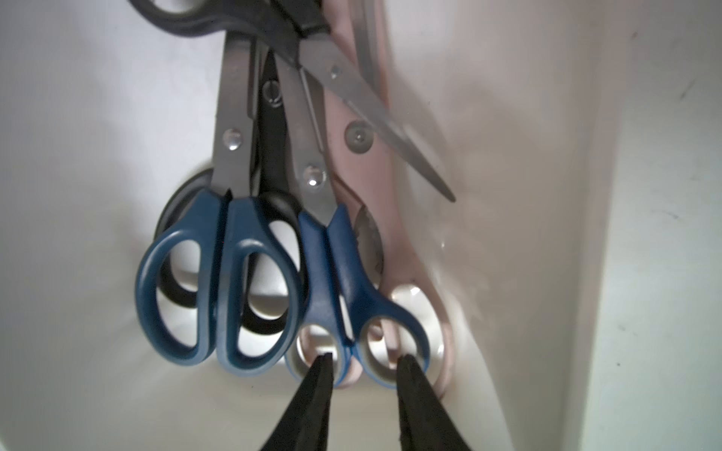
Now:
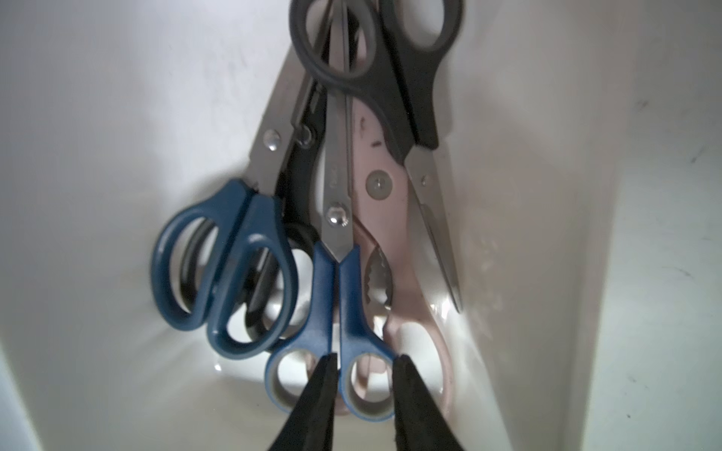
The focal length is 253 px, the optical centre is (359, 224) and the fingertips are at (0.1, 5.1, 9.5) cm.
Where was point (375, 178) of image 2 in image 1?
[354, 130]
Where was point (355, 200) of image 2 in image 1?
[332, 158]
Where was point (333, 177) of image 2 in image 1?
[306, 137]
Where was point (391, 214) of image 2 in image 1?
[374, 167]
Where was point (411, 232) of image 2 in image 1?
[397, 183]
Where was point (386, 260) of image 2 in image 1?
[373, 220]
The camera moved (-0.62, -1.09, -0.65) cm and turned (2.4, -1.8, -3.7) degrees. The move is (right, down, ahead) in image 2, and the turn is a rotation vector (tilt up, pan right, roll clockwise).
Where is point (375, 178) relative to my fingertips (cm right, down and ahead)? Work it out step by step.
In image 1: (354, 130)
Lens distortion: small
Corrected for the turn = (354, 130) rotated by (-2.4, 1.8, 3.7) degrees = (368, 142)
Disparity in y = 142 - 178 = -36 px
Pixels from centre = 142 - 224 = -82 px
Depth = (focal length * move down - pixels from centre * move ahead) / disparity = (253 * (-1.09) - (-82) * (-0.65)) / (-36) = (-275.77 - 53.3) / (-36) = -329.07 / (-36) = 9.1 cm
Right of the camera ≈ 0.6 cm
Down from the camera ≈ -1.5 cm
From the fingertips = (right, down, depth) - fingertips = (0.6, -1.5, 9.1) - (0.1, 5.1, 9.5) = (0.5, -6.6, -0.4) cm
Is that point where the fingertips would close? no
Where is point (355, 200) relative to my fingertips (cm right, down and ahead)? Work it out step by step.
In image 1: (332, 158)
Lens distortion: small
Corrected for the turn = (332, 158) rotated by (-2.4, 1.8, 3.7) degrees = (344, 168)
Disparity in y = 168 - 200 = -32 px
Pixels from centre = 168 - 224 = -56 px
Depth = (focal length * move down - pixels from centre * move ahead) / disparity = (253 * (-1.09) - (-56) * (-0.65)) / (-32) = (-275.77 - 36.4) / (-32) = -312.17 / (-32) = 9.8 cm
Right of the camera = (x - centre x) * depth / focal length = (355 - 359) * 9.8 / 253 = -0.2 cm
Down from the camera = (y - centre y) * depth / focal length = (200 - 224) * 9.8 / 253 = -0.9 cm
From the fingertips = (right, down, depth) - fingertips = (-0.2, -0.9, 9.8) - (0.1, 5.1, 9.5) = (-0.3, -6.0, 0.3) cm
Is that point where the fingertips would close? no
